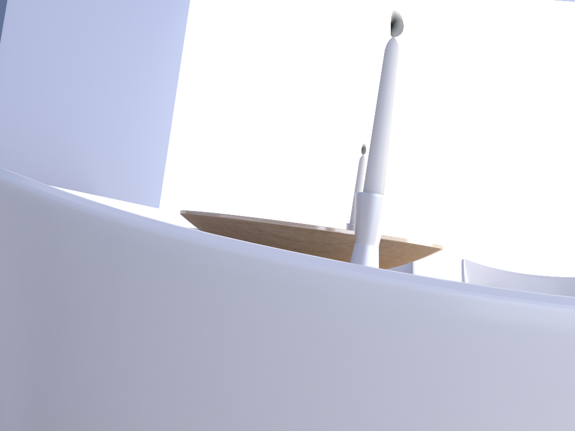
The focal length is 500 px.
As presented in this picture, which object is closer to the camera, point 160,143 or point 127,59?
point 127,59

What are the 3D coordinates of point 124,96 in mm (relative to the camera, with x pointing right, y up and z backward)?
(-941, 688, -2872)

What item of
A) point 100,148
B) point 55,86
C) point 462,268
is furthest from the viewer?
point 100,148

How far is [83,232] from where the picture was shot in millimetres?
187

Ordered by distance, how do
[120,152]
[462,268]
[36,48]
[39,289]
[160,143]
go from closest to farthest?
1. [39,289]
2. [462,268]
3. [36,48]
4. [120,152]
5. [160,143]

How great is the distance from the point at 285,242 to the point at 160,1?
115 inches

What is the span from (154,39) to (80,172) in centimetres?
115

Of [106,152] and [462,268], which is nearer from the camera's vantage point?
[462,268]

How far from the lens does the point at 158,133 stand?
3.44 meters

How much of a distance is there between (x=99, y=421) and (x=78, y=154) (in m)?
2.50

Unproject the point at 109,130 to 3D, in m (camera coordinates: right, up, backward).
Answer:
(-0.98, 0.47, -2.75)

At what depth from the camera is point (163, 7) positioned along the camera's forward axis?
10.6ft

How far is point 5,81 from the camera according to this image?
190 cm

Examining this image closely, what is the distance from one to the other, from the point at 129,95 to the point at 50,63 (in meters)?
0.79

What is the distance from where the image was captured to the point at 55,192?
0.20m

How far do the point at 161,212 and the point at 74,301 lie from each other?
2.29 m

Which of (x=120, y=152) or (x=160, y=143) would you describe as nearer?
(x=120, y=152)

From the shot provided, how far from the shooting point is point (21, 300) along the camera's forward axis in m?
0.21

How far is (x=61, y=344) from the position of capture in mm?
197

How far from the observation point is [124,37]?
9.15ft

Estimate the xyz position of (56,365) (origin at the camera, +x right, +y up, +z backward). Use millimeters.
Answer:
(-92, -60, -200)

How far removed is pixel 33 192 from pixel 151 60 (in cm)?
322

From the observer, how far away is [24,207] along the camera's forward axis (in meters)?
0.21
